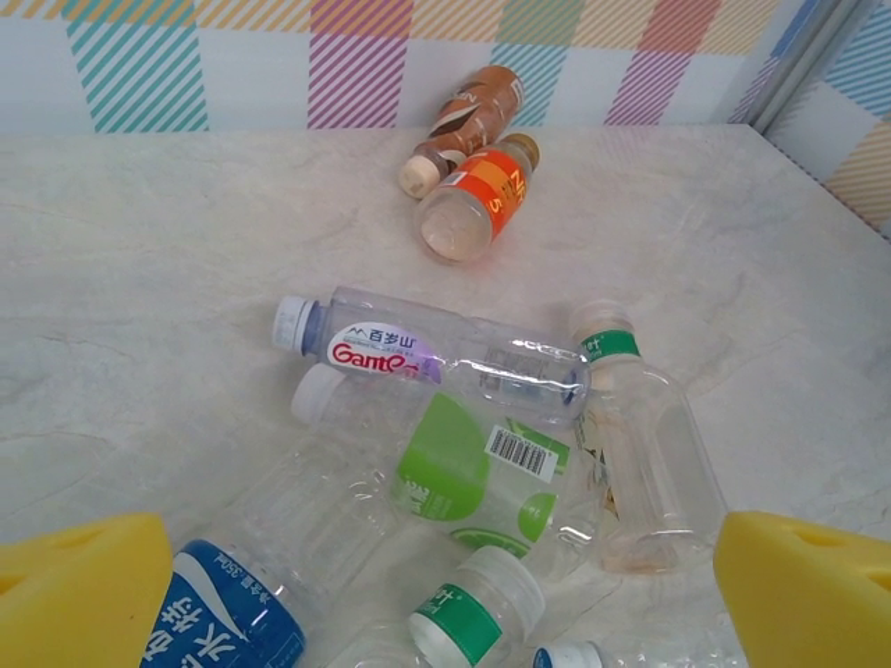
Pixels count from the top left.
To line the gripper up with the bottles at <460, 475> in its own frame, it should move 1.0 centimetres to the right and 9.4 centimetres down.
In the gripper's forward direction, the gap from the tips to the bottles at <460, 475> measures 12.8 centimetres.
